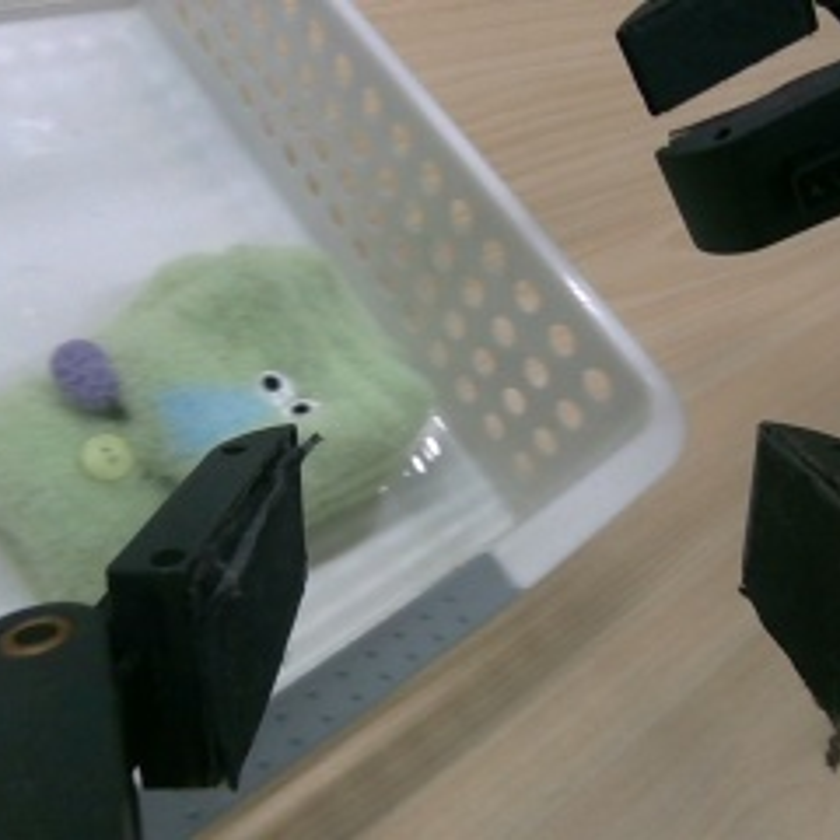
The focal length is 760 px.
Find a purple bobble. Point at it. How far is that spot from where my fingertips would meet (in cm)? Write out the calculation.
Where the fingertips would meet: at (538, 463), depth ≈ 11.2 cm
Purple bobble: at (85, 376), depth ≈ 17.6 cm
Forward = object depth - fingertip depth = 17.6 - 11.2 = 6.4 cm
Right of the fingertips ≈ -9.9 cm
Down from the fingertips ≈ -1.7 cm
Distance = √(forward² + right² + down²) = √(6.4² + (-9.9)² + (-1.7)²) = 11.9 cm
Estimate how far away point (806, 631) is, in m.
0.084
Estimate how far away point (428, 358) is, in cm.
24.7
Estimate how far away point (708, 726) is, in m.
0.233
